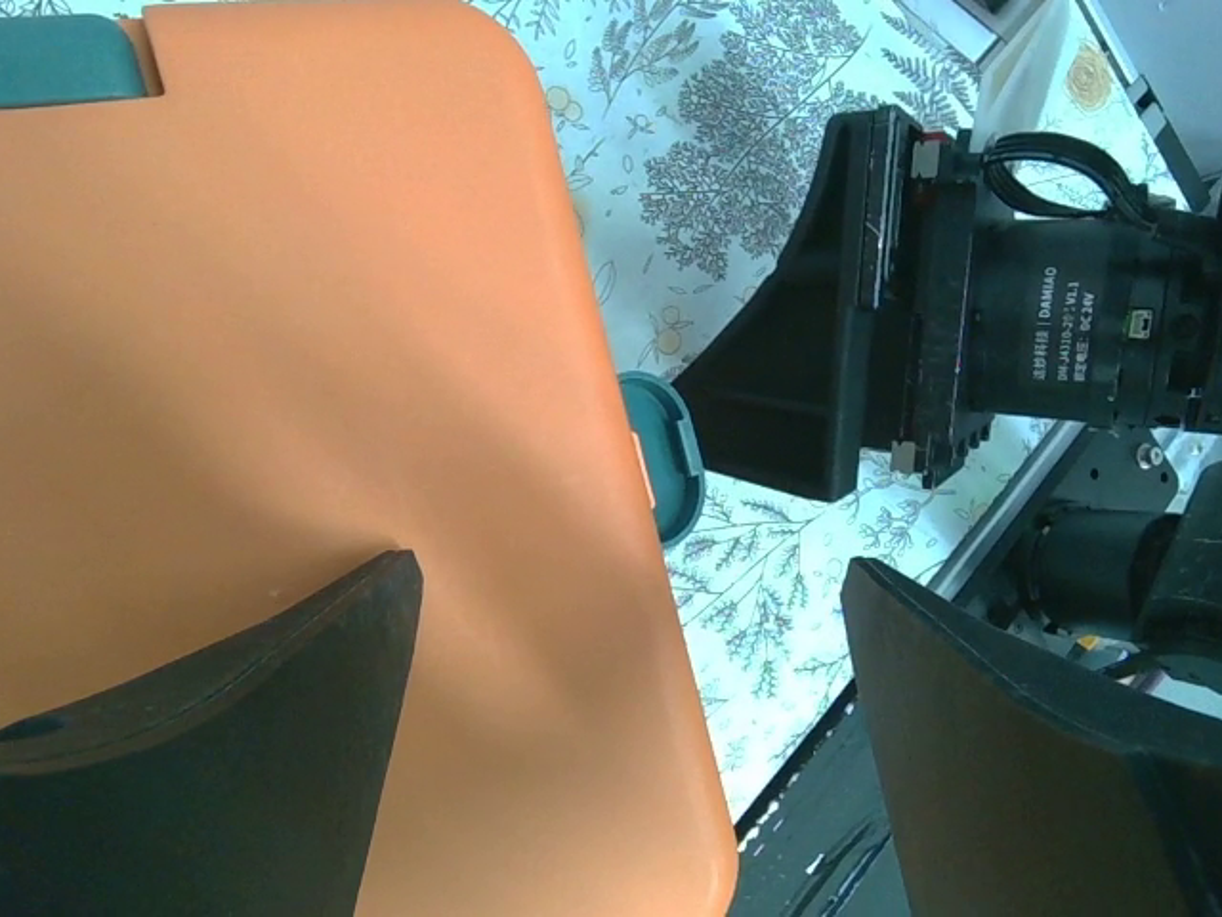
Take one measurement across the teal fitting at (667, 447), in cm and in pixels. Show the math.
Actual span: about 4.6 cm
Endpoints: (648, 373), (690, 532)
Span in pixels = sqrt((690 - 648)^2 + (532 - 373)^2) = 164 px
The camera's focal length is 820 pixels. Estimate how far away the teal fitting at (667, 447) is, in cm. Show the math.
Depth = focal length * actual span / span in pixels = 820 * 4.6 / 164 = 23.0 cm
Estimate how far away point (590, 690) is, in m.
0.163
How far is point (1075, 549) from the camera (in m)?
0.390
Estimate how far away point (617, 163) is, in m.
0.338
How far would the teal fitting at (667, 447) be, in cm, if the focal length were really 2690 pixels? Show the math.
Depth = focal length * actual span / span in pixels = 2690 * 4.6 / 164 = 75.5 cm
